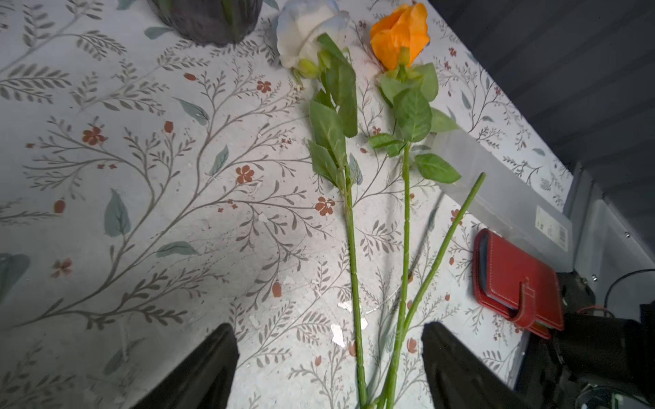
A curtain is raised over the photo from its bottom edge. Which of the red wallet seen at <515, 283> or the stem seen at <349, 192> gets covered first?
the red wallet
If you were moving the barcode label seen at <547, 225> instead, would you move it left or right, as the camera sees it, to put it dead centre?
left
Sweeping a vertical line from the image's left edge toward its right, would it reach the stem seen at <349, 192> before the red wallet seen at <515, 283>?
yes
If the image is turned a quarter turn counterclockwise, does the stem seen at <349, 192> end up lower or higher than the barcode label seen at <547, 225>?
lower
